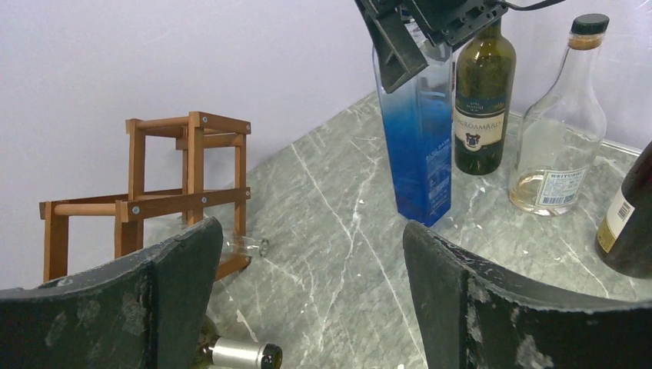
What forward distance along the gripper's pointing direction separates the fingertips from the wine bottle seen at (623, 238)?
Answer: ~10.6 centimetres
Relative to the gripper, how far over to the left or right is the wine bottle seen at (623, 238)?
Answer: 33.3 centimetres to the right
